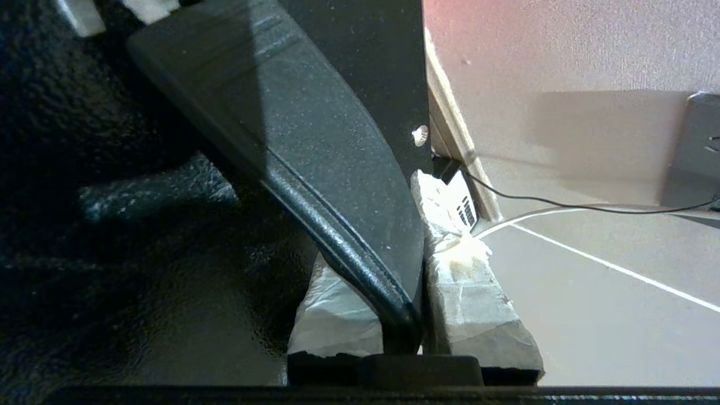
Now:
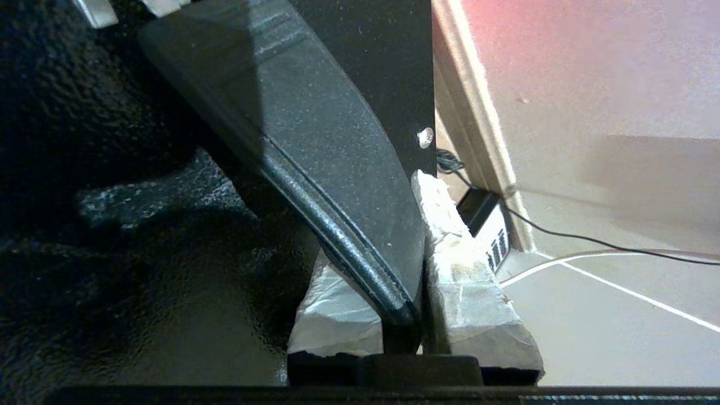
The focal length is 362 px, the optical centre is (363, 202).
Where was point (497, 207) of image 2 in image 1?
[459, 173]
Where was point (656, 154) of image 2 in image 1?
[584, 109]
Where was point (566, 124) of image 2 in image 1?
[506, 83]
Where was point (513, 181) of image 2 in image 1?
[471, 147]
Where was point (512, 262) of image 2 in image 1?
[478, 230]
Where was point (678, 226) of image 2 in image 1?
[613, 181]
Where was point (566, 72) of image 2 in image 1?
[497, 31]
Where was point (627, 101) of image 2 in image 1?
[552, 56]
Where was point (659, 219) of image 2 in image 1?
[597, 176]
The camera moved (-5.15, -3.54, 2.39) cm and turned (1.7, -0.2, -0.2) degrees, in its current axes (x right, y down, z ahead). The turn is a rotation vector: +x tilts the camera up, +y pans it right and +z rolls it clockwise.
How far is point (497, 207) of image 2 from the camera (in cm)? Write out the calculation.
In image 1: (459, 173)
Lens distortion: small
Corrected for the turn = (459, 173) rotated by (-1.7, 0.2, 0.2) degrees = (460, 184)
Disparity in x = 460 - 497 = -37 px
Pixels from centre = 460 - 363 = 97 px
Depth = (focal length * move right - pixels from centre * move ahead) / disparity = (362 * (-5.15) - 97 * 2.39) / (-37) = (-1864.3 - 231.83) / (-37) = -2096.13 / (-37) = 56.7 cm
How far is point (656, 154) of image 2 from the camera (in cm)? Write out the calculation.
In image 1: (584, 109)
Lens distortion: small
Corrected for the turn = (584, 109) rotated by (-1.7, 0.2, 0.2) degrees = (584, 121)
Disparity in x = 584 - 656 = -72 px
Pixels from centre = 584 - 363 = 221 px
Depth = (focal length * move right - pixels from centre * move ahead) / disparity = (362 * (-5.15) - 221 * 2.39) / (-72) = (-1864.3 - 528.19) / (-72) = -2392.49 / (-72) = 33.2 cm
